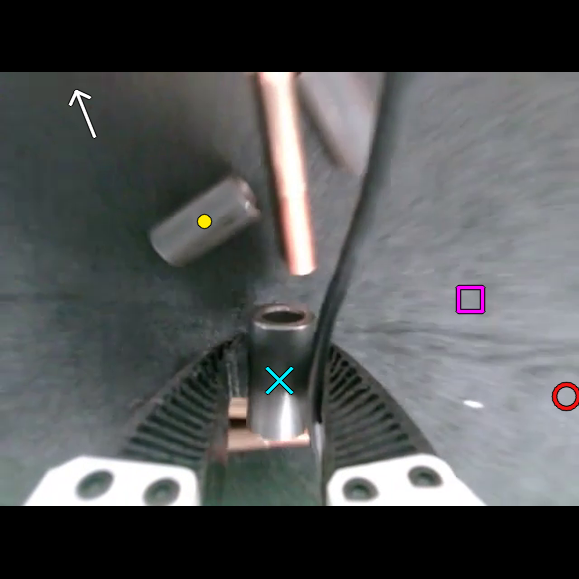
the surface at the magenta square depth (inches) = 6.4
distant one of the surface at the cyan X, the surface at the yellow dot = surface at the yellow dot
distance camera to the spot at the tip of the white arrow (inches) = 6.2
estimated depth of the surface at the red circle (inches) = 6.6
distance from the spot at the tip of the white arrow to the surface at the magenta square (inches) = 6.8
